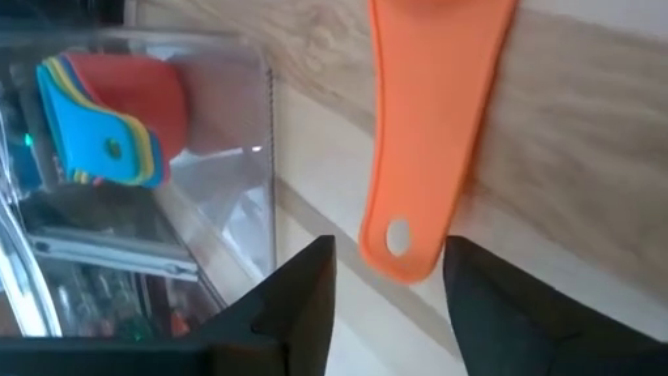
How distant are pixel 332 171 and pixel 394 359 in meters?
0.076

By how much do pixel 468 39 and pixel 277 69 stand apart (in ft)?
0.314

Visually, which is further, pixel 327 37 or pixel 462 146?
pixel 327 37

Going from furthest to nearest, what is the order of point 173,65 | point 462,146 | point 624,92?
point 173,65 → point 462,146 → point 624,92

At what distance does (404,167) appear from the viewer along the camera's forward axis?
12.0 cm

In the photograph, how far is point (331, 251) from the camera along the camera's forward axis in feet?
0.318

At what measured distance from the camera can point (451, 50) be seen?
0.332ft

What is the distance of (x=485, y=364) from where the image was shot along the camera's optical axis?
0.079m

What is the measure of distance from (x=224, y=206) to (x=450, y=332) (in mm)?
170

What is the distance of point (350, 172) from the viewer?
15.2 cm

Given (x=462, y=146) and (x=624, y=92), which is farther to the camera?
(x=462, y=146)

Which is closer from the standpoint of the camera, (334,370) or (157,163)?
(157,163)

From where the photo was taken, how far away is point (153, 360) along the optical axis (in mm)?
35

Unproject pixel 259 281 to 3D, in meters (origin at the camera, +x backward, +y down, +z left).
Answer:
(-0.245, 0.053, 0.042)

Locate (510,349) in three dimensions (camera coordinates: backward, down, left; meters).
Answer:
(-0.069, 0.027, -0.029)

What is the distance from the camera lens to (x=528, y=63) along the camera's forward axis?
8.9 cm

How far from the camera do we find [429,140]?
11.3 centimetres

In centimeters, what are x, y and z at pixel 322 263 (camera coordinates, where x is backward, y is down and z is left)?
(-8.7, 1.5, 0.2)

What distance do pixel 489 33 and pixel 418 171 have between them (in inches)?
1.59

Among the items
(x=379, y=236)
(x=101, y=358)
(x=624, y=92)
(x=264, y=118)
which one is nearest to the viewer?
(x=101, y=358)

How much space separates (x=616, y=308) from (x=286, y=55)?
135 millimetres

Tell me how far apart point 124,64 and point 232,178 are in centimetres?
7.8

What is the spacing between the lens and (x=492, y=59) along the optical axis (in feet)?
0.308
